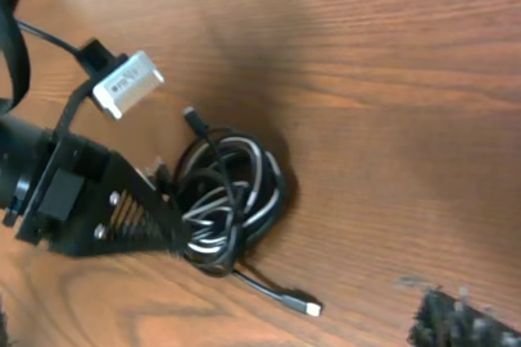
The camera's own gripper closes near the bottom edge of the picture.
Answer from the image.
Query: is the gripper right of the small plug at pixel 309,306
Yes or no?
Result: No.
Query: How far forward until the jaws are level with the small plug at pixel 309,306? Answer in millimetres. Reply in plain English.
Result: The forward offset of the small plug at pixel 309,306 from the gripper's fingertips along the gripper's pointing direction is 143 millimetres.
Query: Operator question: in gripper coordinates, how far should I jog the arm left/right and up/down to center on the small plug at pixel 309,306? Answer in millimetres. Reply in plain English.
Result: The alignment correction needed for the small plug at pixel 309,306 in the gripper frame is 70 millimetres to the right and 116 millimetres down.
